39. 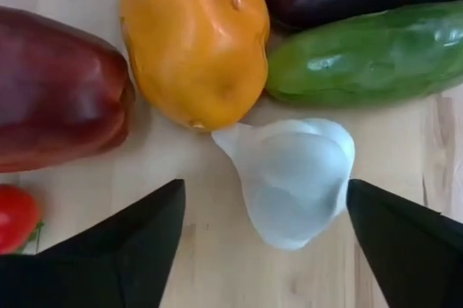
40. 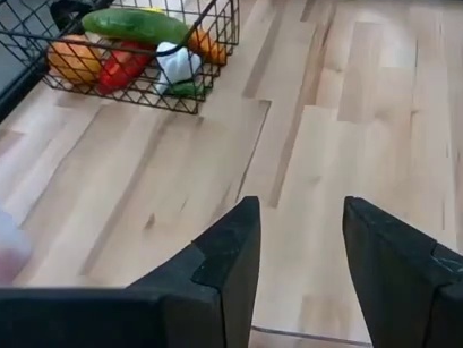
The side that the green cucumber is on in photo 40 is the left.
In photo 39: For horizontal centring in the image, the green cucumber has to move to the left.
